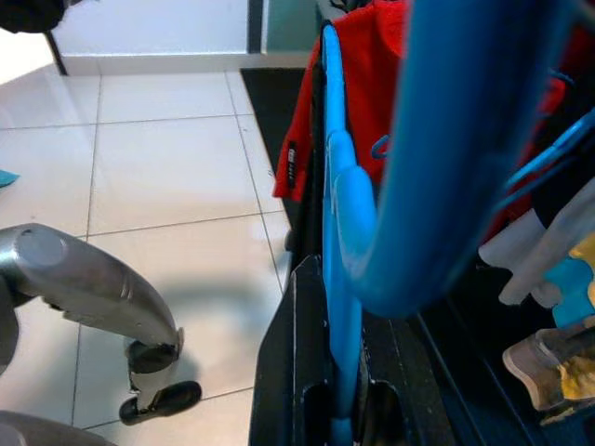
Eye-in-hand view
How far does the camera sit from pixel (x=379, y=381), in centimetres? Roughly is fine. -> Roughly 6 cm.
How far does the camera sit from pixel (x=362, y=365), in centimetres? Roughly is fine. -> Roughly 7 cm.
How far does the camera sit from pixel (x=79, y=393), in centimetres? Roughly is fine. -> Roughly 85 cm.
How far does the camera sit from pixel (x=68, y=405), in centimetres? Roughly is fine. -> Roughly 83 cm.
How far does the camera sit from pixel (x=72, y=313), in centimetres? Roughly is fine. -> Roughly 49 cm.
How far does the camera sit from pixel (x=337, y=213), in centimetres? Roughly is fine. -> Roughly 6 cm.
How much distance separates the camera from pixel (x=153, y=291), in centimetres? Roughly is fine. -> Roughly 58 cm.
